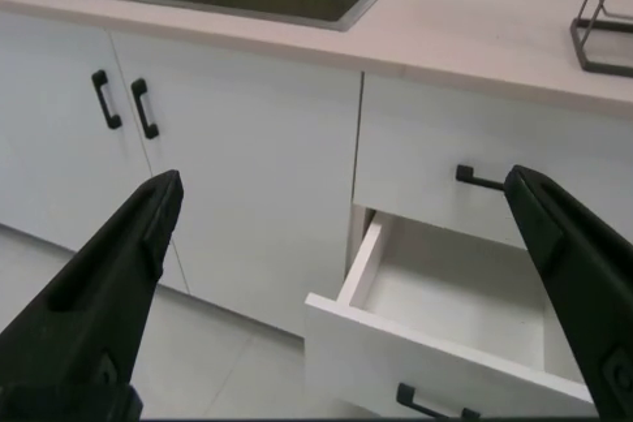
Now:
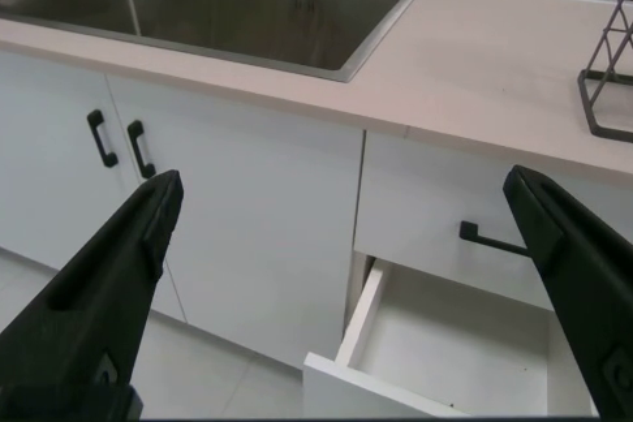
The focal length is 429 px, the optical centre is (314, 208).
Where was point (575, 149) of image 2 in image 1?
[567, 83]
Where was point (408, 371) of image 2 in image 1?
[408, 325]
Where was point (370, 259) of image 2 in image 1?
[370, 212]
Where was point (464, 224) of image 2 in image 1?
[460, 168]
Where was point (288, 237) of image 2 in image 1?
[289, 193]
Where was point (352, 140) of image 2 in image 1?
[350, 83]
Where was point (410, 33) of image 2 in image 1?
out of view
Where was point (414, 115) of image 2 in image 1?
[411, 55]
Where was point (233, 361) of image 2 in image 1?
[236, 332]
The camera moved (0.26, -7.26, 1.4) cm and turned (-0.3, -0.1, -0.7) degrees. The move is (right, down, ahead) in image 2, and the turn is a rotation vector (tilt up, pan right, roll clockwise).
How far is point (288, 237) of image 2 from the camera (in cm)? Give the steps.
Same point in image 1: (289, 193)
Lens distortion: small
With the camera's turn undone = (289, 193) rotated by (0.3, 0.1, 0.7) degrees = (290, 190)
Disparity in y = 190 - 237 = -47 px
Pixels from centre = 190 - 208 = -18 px
Depth = (focal length * move down - pixels from centre * move ahead) / disparity = (429 * (-7.26) - (-18) * 1.4) / (-47) = (-3114.54 - (-25.2)) / (-47) = -3089.34 / (-47) = 65.7 cm
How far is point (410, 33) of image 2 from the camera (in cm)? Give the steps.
Same point in image 1: out of view, so can't triangulate
Depth ≈ 67.4 cm
